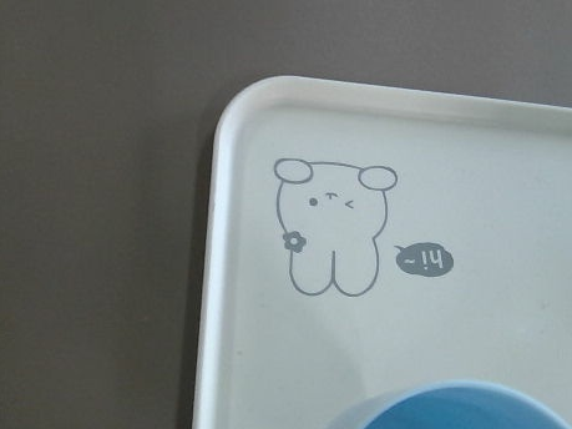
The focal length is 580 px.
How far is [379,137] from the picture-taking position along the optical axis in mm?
282

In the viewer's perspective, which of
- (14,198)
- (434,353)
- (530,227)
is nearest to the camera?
(14,198)

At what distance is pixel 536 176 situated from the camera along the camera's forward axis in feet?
0.970

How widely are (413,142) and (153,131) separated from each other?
4.90 inches

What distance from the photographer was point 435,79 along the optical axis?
29.5cm

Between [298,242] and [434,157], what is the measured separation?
3.20 inches

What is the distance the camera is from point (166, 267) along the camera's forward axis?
0.251 meters

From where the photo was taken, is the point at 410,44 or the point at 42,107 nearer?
the point at 42,107

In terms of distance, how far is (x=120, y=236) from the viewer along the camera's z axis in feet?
0.819

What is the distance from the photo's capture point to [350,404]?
0.256 m

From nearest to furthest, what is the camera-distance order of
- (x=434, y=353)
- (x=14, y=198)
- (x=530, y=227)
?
(x=14, y=198) → (x=434, y=353) → (x=530, y=227)

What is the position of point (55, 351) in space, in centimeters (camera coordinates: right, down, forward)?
(-9.5, 5.6, 23.6)

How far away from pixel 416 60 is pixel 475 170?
6.3 centimetres

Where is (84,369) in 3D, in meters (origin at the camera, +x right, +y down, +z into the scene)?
(-0.083, 0.064, 0.237)

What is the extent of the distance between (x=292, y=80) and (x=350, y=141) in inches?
1.59

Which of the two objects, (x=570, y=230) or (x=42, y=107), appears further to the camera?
(x=570, y=230)

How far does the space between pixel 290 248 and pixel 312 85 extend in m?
0.078

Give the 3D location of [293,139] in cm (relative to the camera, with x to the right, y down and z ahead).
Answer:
(0.3, -3.6, 27.3)

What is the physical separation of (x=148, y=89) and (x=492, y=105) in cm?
16.8

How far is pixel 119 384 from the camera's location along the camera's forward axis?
9.40 inches

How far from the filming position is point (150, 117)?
26.2cm

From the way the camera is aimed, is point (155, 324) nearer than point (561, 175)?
Yes

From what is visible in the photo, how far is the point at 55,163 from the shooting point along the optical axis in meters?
0.250
